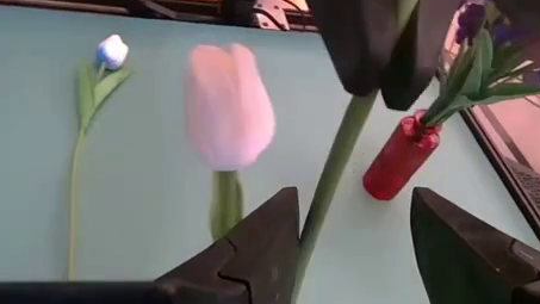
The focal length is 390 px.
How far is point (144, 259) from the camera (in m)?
0.38
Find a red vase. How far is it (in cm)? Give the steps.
Pixel: (401, 157)
Endpoints: (385, 143), (419, 168)
Size in pixels = sqrt((419 - 385)^2 + (168 - 143)^2) = 42 px
Actual size: about 5.2 cm
Depth = focal length * actual size / size in pixels = 390 * 5.2 / 42 = 48.3 cm
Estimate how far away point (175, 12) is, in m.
0.59
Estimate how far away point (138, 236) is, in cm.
39.0
